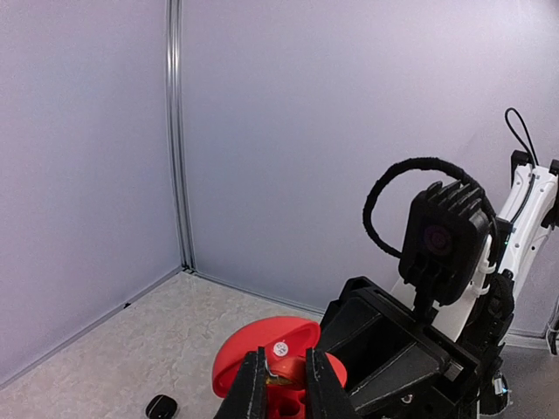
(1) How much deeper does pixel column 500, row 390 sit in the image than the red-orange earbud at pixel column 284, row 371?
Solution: 0.304 m.
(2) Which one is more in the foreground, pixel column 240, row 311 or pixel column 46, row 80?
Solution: Pixel column 46, row 80.
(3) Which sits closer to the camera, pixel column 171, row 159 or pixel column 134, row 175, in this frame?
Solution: Pixel column 134, row 175.
